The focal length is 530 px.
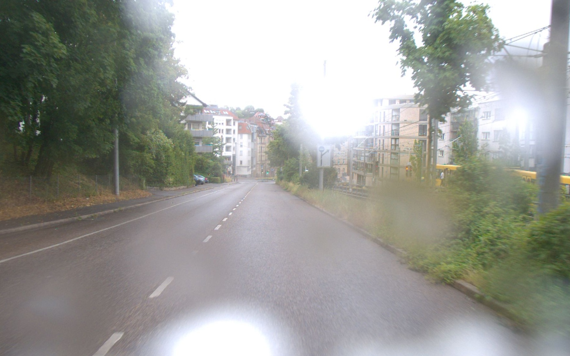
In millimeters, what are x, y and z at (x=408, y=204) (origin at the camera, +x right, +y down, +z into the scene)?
(3331, 672, 14181)

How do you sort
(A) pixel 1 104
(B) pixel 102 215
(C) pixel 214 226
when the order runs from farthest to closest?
1. (B) pixel 102 215
2. (A) pixel 1 104
3. (C) pixel 214 226

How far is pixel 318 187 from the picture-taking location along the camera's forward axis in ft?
120

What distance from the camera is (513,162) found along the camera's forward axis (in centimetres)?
1010

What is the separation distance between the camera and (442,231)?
9.89 meters

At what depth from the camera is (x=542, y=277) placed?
6.10m

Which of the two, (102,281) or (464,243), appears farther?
(464,243)

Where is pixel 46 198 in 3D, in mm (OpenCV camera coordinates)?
(-9596, 795, 21279)

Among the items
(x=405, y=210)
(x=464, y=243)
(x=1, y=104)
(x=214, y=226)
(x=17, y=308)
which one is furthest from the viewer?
(x=1, y=104)

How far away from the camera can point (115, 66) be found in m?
20.3

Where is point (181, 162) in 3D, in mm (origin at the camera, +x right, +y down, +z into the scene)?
(-10095, -1479, 51657)

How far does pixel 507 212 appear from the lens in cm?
905

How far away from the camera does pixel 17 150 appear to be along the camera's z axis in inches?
955

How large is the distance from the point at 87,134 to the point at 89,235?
11930 mm

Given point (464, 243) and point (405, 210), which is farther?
point (405, 210)

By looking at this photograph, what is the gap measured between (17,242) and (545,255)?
433 inches

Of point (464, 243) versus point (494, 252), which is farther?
point (464, 243)

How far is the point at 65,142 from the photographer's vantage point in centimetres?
2342

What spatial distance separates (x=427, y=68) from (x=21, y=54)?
469 inches

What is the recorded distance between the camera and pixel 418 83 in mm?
12527

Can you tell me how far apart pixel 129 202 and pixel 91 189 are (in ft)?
6.83

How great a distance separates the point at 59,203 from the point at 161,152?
22837 mm

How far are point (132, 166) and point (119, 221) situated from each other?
619 inches
